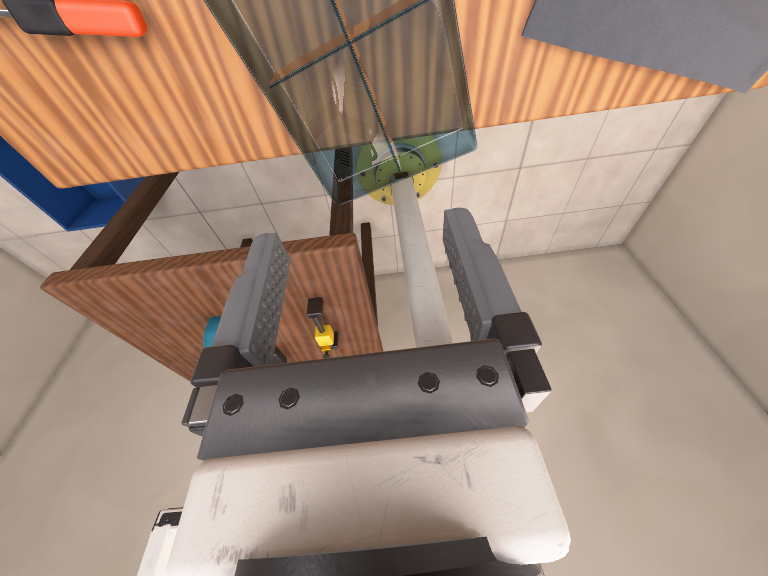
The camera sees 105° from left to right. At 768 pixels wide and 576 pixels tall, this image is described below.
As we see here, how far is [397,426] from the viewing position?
61 millimetres

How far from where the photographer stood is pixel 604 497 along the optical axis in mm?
1053

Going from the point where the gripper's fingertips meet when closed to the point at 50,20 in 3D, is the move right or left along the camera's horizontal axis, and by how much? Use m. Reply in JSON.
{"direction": "left", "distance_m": 0.335}

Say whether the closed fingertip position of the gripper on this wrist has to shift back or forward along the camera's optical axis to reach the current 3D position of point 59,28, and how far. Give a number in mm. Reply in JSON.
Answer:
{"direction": "forward", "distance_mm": 183}

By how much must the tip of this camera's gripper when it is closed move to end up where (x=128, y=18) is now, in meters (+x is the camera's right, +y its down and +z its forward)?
(-0.259, -0.260, 0.183)

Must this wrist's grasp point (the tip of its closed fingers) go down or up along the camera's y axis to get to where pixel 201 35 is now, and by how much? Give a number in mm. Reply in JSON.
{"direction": "up", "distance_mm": 271}

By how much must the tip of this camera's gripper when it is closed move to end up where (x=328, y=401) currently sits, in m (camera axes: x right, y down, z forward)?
(-0.003, 0.048, -0.063)

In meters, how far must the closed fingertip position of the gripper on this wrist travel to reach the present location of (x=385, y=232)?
1.47

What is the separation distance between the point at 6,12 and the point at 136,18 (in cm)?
12.6

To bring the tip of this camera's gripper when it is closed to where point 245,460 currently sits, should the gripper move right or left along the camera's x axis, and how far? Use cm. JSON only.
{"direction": "left", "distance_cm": 1.9}

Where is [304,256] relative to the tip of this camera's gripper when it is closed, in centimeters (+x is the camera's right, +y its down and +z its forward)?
(-15.9, -4.4, 49.8)

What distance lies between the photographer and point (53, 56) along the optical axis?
0.35 metres

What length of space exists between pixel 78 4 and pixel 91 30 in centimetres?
2.0

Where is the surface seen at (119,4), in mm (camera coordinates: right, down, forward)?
(-272, -292, 305)

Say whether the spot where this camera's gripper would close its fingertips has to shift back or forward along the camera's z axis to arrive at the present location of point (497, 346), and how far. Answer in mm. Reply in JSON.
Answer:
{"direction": "back", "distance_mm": 59}

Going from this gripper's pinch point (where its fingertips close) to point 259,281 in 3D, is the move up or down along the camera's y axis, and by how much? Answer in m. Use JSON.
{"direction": "down", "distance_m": 0.020}

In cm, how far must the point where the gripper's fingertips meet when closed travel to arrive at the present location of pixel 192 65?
41.4

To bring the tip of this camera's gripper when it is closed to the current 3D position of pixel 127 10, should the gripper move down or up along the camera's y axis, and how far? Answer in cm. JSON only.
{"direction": "up", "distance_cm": 26.5}

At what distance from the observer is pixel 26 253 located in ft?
4.96
